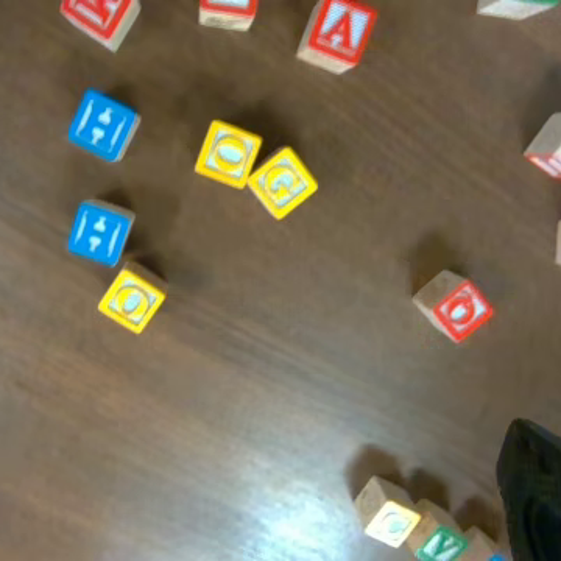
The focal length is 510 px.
Query: Test: the small yellow block at 229,150 width greater than 7 cm? True or false?
Result: False
Query: What's the camera's distance to the small yellow block at 229,150, in cm?
Result: 28.7 cm
